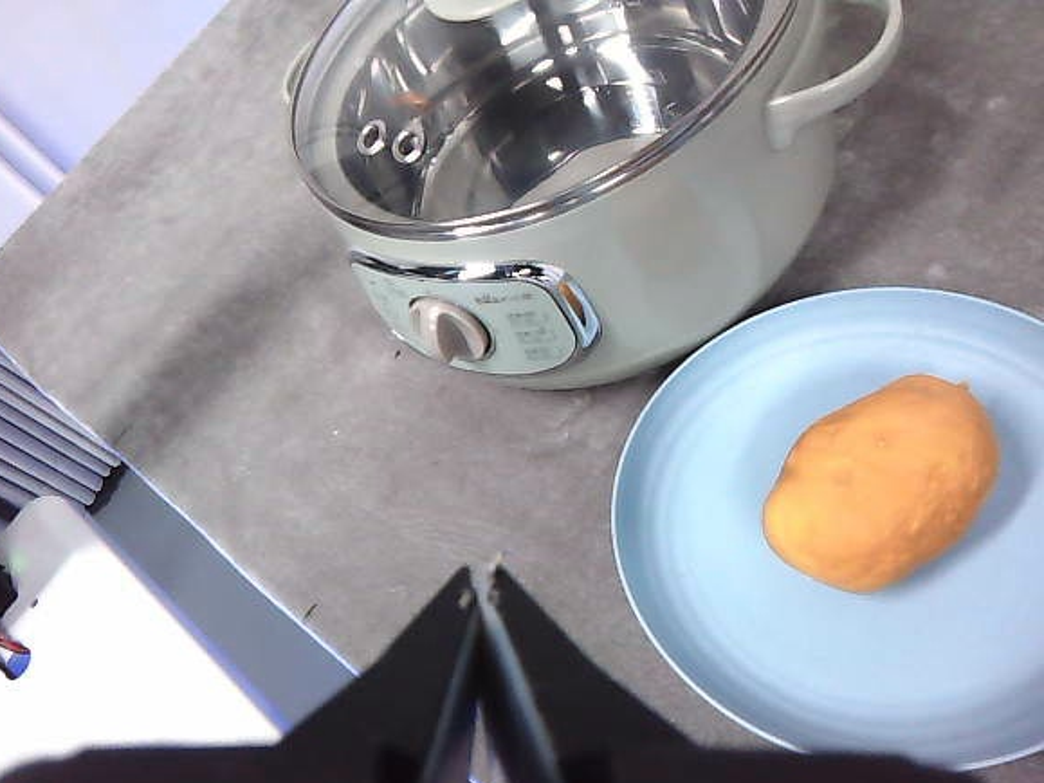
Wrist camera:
Is the potato narrow enough for a parallel gripper with a 3 cm stroke?
A: No B: Yes
=> A: No
Compared with the lid, which side is the steamer on in the image, left or right?
A: right B: left
=> A: right
In camera depth, does carrying the potato to the lid take it farther from the lens or closer to the lens?
A: farther B: closer
=> A: farther
